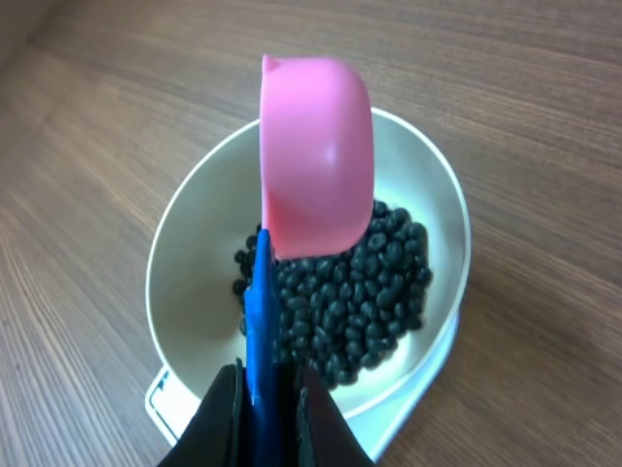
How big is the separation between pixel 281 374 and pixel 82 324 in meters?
0.36

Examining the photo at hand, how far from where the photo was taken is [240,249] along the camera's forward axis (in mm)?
280

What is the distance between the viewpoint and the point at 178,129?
0.43 meters

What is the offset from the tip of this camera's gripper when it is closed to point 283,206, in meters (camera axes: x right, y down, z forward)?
(0.001, -0.042, 0.030)

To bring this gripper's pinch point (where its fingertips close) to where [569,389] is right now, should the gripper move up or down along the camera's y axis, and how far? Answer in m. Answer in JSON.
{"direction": "down", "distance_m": 0.046}

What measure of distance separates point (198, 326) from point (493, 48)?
292 mm

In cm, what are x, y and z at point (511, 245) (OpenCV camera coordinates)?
(12.0, 0.8, 26.6)

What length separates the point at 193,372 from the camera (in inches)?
8.18

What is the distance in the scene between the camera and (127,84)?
507 millimetres

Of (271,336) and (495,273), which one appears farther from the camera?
(495,273)

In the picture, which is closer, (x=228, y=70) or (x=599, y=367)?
(x=599, y=367)

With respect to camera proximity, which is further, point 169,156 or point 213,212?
point 169,156

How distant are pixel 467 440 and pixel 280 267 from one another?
13.9 cm

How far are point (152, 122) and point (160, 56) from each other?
10.7 centimetres

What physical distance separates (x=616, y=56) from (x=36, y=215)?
1.850ft

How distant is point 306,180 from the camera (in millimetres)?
122

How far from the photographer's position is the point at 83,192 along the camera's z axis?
452 millimetres

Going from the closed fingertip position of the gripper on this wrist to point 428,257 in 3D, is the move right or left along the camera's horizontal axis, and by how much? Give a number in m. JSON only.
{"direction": "right", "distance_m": 0.072}

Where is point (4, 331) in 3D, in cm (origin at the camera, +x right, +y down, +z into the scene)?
(-32.4, 10.4, 41.2)

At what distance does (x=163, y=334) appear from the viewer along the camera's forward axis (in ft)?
0.71

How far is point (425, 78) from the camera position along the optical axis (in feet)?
1.11

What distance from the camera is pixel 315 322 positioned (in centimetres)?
23.3

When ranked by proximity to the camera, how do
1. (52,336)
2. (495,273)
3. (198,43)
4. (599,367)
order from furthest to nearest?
(198,43) → (52,336) → (495,273) → (599,367)

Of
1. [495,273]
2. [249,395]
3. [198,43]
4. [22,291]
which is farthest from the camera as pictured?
[198,43]

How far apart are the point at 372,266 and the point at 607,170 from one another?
6.11 inches

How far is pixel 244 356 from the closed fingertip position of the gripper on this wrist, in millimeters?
164

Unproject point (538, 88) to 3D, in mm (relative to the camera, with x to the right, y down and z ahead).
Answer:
(154, -99, 301)
